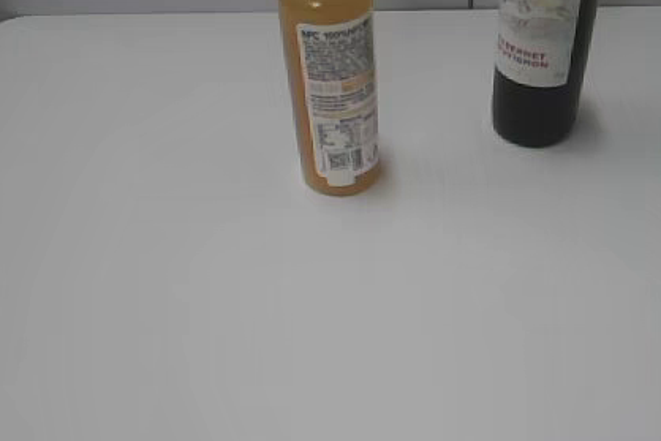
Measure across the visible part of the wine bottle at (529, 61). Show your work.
Actual size ≈ 5.8 cm
Edge pixels: (495, 59), (585, 65)
Size in the image = sqrt((585 - 495)^2 + (65 - 59)^2) = 90 px
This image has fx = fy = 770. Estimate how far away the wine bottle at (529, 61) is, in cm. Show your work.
Distance from the camera = focal length * actual size / size in the image = 770 * 5.8 / 90 = 49.6 cm
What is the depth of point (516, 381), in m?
0.42
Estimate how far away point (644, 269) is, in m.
0.47
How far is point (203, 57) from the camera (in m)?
0.60
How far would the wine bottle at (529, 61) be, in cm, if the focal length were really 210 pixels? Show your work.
Distance from the camera = focal length * actual size / size in the image = 210 * 5.8 / 90 = 13.5 cm
